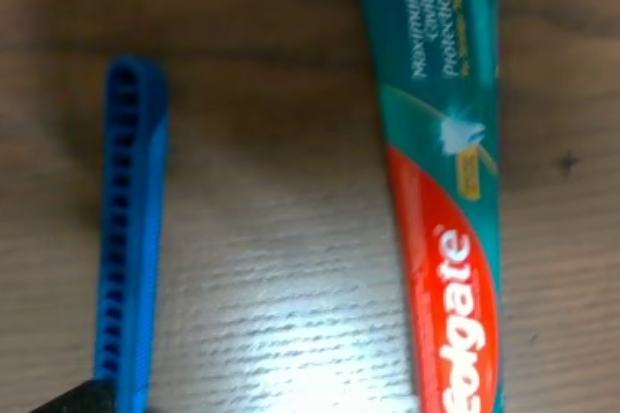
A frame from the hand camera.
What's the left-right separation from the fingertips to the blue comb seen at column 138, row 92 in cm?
Left: 4.5 centimeters
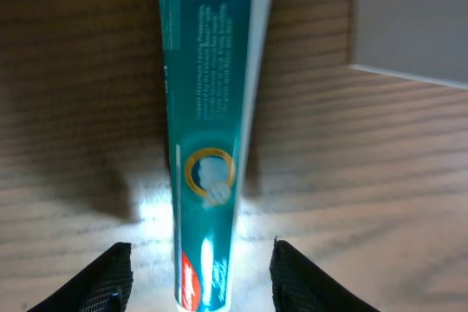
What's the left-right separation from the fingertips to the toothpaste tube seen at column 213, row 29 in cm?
Right: 0.5 centimeters
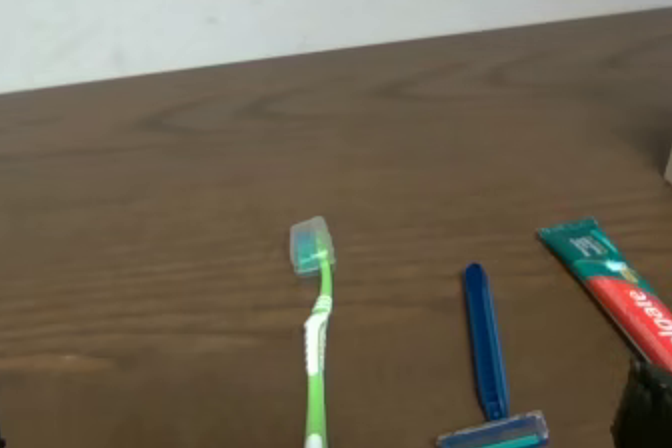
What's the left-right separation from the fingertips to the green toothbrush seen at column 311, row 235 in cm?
Right: 0.9 centimeters
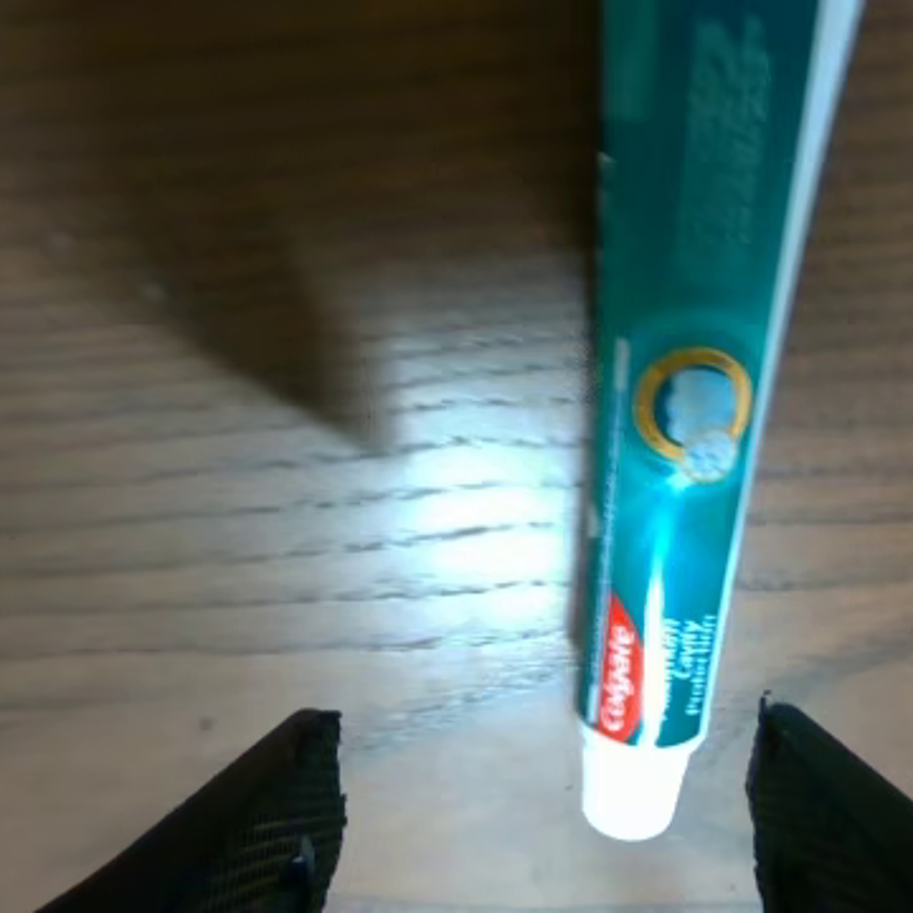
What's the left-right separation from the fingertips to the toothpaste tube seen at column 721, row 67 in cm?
Right: 2.2 centimeters
